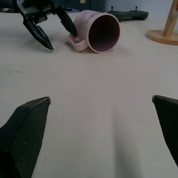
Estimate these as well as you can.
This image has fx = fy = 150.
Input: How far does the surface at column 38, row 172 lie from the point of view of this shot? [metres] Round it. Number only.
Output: 0.12
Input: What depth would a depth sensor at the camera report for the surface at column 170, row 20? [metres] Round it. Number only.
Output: 0.42
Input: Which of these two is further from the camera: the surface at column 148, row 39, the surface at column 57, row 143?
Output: surface at column 148, row 39
